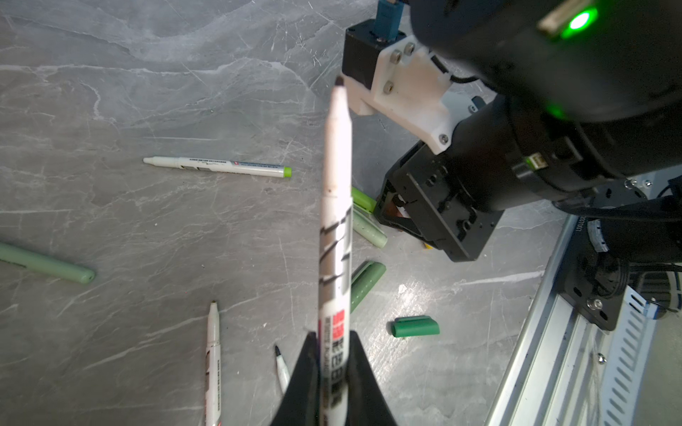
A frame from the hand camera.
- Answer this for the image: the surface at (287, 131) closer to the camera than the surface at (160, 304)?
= No.
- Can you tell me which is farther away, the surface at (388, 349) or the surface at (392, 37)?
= surface at (388, 349)
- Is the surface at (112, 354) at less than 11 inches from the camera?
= Yes.
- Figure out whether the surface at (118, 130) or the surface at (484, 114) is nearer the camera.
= surface at (484, 114)
